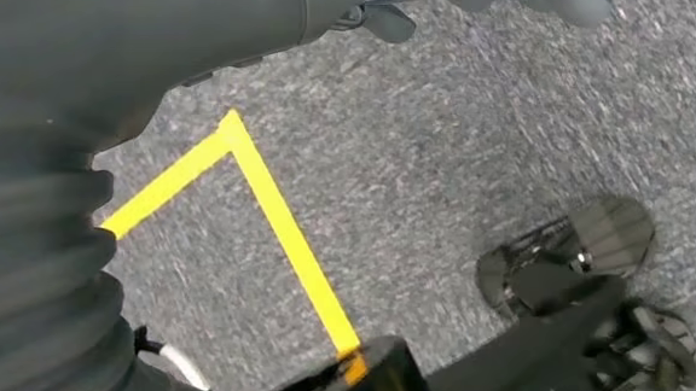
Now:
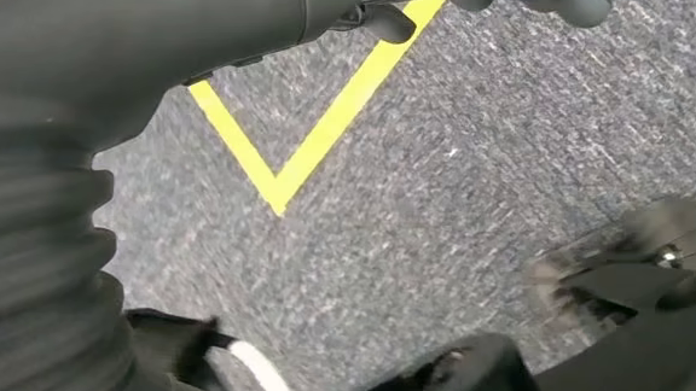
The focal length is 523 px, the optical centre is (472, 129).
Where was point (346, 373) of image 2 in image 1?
[271, 365]
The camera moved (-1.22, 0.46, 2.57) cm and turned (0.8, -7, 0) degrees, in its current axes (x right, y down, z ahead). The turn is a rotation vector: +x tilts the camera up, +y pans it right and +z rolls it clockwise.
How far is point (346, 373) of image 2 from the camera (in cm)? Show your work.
Match in image 1: (271, 365)
Lens distortion: small
Corrected for the turn = (271, 365) rotated by (-0.8, 7, 0) degrees = (340, 365)
Parallax in y = 365 − 373 = -8 px, too small to triangulate
Estimated depth ≈ 45.9 cm
